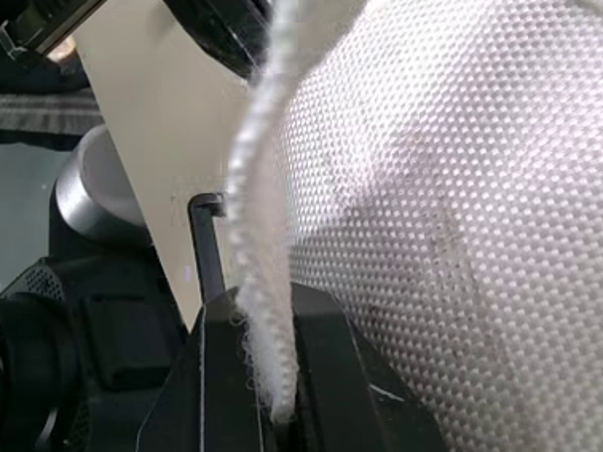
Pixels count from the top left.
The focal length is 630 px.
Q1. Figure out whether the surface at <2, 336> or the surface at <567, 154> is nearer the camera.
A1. The surface at <567, 154>.

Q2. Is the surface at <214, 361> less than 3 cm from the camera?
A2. No.

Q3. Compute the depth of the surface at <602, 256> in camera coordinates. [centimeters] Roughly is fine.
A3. 8 cm.

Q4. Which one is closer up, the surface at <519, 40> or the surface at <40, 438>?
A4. The surface at <519, 40>.

